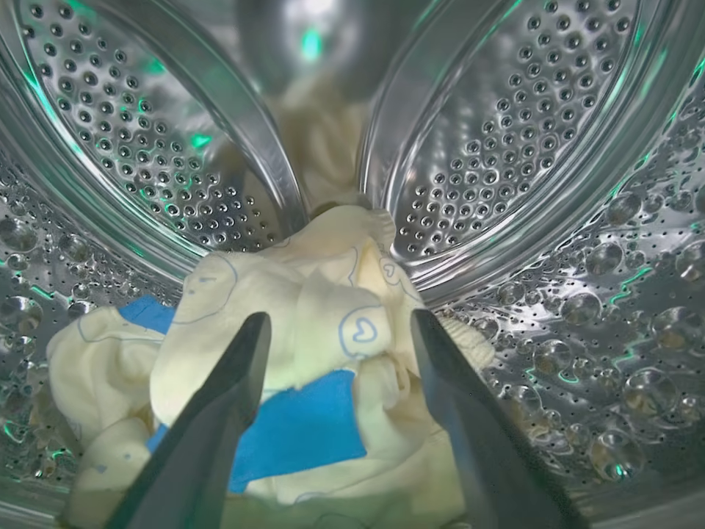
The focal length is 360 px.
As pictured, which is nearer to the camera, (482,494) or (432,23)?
(482,494)

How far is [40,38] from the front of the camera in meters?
0.235

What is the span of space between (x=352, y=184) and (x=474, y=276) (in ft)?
0.442

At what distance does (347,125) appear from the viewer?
0.932ft

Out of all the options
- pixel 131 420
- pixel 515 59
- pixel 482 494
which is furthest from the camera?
pixel 515 59

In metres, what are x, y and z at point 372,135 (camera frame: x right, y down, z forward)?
(0.016, -0.102, 0.289)

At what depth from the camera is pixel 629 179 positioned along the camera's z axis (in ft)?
0.839

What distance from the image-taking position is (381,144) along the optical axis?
11.51 inches

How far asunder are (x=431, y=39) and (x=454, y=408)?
260mm

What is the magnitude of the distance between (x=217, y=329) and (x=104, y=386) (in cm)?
9.8

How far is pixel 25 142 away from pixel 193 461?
0.307 meters

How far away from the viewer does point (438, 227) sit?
0.318 meters

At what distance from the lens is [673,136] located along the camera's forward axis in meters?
0.235

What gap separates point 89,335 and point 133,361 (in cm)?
2.9

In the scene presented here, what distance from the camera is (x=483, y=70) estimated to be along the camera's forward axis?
0.860 feet

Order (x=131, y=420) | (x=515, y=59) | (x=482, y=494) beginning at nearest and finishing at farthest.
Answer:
(x=482, y=494) < (x=131, y=420) < (x=515, y=59)

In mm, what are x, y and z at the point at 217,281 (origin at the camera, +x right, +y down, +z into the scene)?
(-67, 8, 176)

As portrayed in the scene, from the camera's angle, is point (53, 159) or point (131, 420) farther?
point (53, 159)

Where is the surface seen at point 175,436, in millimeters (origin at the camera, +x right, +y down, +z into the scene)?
(-34, 33, 64)

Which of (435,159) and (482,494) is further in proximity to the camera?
(435,159)

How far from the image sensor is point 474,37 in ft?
0.824

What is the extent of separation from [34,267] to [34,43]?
159 millimetres

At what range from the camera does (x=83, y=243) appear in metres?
0.259
